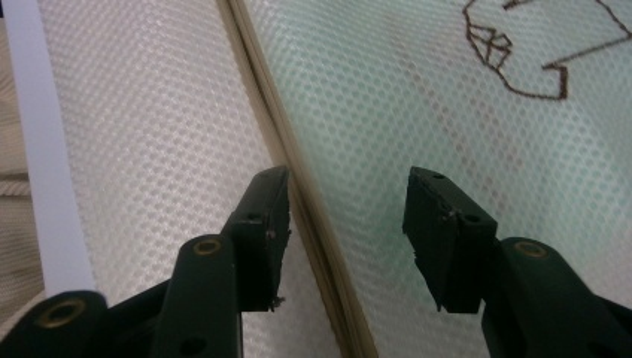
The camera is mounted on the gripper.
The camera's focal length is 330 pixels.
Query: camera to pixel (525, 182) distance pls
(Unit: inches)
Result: 5.3
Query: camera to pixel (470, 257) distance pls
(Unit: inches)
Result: 2.7
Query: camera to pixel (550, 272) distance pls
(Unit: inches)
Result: 2.3
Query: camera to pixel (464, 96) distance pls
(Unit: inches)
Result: 5.5
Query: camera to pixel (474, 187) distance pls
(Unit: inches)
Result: 5.2
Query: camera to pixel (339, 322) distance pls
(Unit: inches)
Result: 4.8
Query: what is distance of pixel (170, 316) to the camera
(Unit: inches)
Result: 2.1
